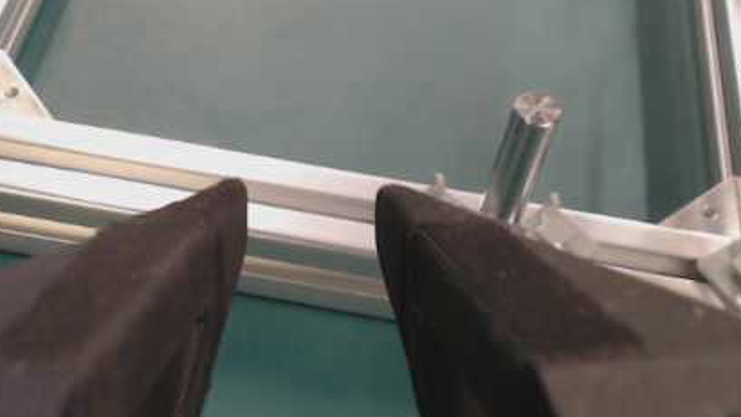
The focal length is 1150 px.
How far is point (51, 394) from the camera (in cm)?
7.3
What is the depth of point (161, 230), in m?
0.119
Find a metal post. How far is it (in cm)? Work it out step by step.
Pixel: (536, 114)
Endpoints: (499, 148), (541, 163)
Apparent span = √((541 - 499)² + (163 - 148)²) = 45 px
Physical span ≈ 1.2 cm
Distance = focal length · physical span / apparent span = 1150 · 1.2 / 45 = 30.7 cm
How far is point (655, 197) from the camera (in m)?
0.381
